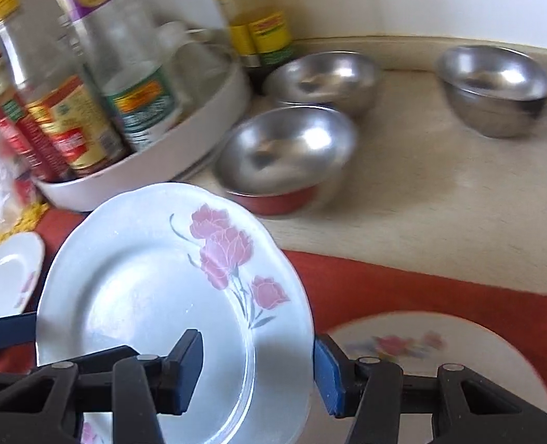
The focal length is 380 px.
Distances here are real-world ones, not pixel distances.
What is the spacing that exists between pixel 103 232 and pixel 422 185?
9.70 inches

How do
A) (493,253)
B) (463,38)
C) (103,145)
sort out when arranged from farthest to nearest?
(463,38) > (103,145) > (493,253)

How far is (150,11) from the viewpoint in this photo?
0.536 metres

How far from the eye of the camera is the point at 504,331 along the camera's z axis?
19.9 cm

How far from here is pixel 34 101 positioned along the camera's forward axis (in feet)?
0.984

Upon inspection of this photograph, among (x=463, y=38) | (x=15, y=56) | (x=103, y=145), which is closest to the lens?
(x=15, y=56)

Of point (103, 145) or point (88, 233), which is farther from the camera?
point (103, 145)

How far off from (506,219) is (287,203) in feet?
0.558

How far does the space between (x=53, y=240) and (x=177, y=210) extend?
26.2 centimetres

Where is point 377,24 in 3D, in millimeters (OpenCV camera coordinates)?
(132, -249, 429)

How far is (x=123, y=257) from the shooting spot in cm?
19.0

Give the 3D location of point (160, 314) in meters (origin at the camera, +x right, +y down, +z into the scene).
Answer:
(-0.054, 0.044, 0.175)

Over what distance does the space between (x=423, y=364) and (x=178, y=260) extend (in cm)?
14.4

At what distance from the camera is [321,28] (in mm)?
465

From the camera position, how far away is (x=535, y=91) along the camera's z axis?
28.5cm

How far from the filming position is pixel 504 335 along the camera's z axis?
197mm

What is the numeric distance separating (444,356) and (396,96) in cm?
31.1

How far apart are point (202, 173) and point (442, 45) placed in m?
0.320

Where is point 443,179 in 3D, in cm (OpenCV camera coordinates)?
(14.4, -3.7, 30.4)

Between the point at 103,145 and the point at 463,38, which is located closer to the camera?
the point at 103,145

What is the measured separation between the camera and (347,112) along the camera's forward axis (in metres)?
0.350

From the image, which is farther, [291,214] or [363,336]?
[291,214]

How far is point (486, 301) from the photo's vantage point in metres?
0.217
